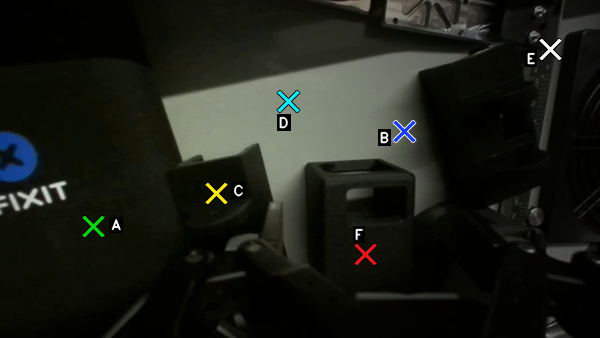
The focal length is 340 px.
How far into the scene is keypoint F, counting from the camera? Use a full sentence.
The scene depth at keypoint F is 6.3 in.
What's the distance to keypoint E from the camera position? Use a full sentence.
Keypoint E has a depth from the camera of 7.5 in.
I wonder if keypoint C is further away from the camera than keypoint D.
no
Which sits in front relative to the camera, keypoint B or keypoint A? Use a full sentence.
Checking keypoint B against keypoint A, the one with less depth is keypoint A.
